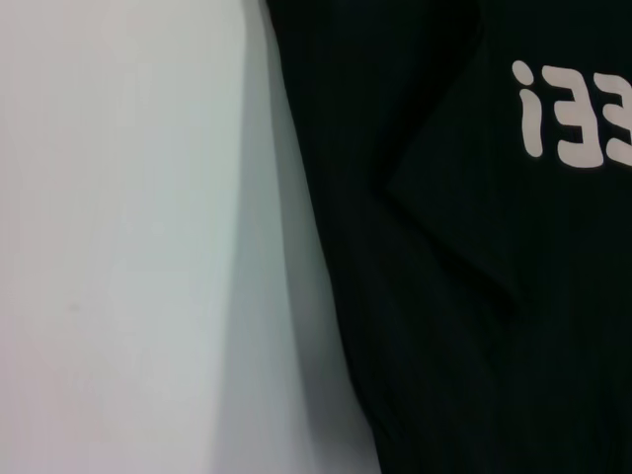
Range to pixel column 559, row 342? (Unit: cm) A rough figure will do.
Depth: 25 centimetres.
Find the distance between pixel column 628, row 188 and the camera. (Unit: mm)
About 306 millimetres from the camera.
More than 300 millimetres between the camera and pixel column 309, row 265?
no
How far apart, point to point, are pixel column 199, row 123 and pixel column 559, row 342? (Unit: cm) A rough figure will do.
It's about 17 centimetres.
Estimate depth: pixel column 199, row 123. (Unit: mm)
Pixel column 199, row 123 sits about 203 millimetres away.
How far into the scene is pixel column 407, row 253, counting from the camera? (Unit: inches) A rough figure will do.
It's about 9 inches away.
